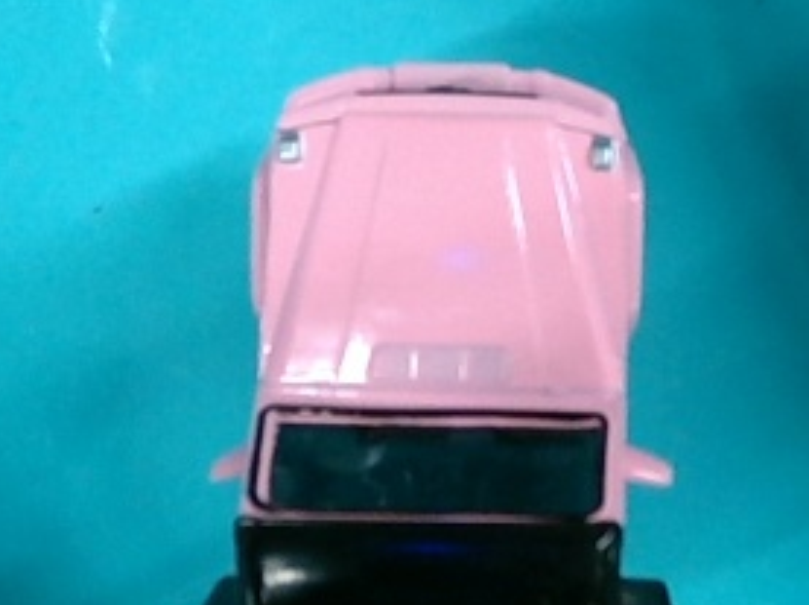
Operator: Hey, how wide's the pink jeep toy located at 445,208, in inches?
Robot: Approximately 1.9 in.
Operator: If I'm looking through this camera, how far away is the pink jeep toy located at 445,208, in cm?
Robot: Approximately 14.1 cm.
